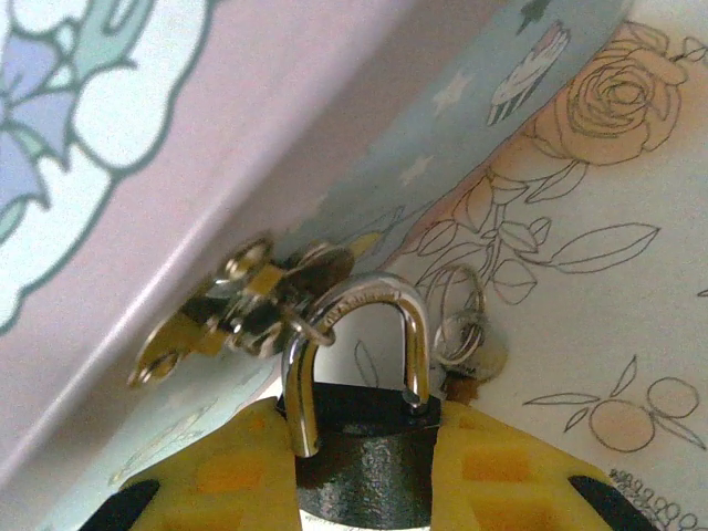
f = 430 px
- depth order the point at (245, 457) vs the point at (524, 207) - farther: The point at (524, 207)
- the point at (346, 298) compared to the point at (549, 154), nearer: The point at (346, 298)
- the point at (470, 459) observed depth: 70 millimeters
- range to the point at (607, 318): 89 millimeters
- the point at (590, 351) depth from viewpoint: 90 millimeters
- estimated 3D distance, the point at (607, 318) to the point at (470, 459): 44 millimeters
